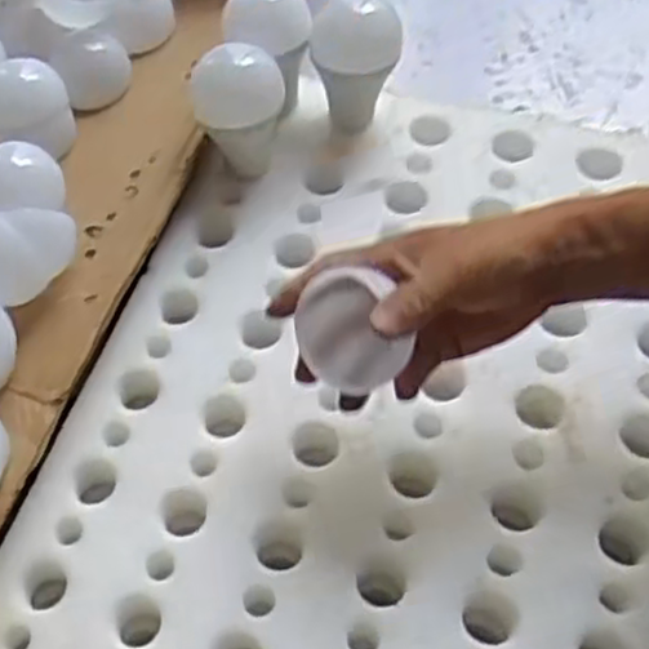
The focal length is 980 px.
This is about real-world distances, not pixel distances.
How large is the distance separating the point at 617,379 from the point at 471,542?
0.484 ft

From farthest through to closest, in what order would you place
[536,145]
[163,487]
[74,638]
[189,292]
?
[536,145] > [189,292] > [163,487] > [74,638]

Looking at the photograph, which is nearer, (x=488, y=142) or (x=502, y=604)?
(x=502, y=604)

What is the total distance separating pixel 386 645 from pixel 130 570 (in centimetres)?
15.2

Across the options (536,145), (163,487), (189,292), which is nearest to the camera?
(163,487)

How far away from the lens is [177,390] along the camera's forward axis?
2.107 ft

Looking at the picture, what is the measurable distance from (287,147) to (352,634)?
0.364 m

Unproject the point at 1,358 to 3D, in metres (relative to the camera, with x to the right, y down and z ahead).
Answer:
(-0.206, 0.021, 0.604)

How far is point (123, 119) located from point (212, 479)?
0.316 meters

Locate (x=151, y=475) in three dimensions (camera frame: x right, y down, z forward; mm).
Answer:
(-108, 94, 602)

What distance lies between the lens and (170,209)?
0.696 metres

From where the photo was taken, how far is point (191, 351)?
0.658 metres

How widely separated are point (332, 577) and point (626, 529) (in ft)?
0.568

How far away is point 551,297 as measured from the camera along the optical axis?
538 millimetres

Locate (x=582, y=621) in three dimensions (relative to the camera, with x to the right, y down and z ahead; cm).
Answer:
(13.9, 16.3, 56.6)

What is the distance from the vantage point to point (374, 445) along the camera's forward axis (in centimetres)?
61.9

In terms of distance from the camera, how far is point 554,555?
58.7 cm

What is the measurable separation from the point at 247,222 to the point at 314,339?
7.18 inches

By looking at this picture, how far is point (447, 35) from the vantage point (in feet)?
3.121

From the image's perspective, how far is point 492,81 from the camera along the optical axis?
92.5 cm

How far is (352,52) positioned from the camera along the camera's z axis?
0.711 meters

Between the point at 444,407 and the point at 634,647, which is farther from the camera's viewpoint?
the point at 444,407
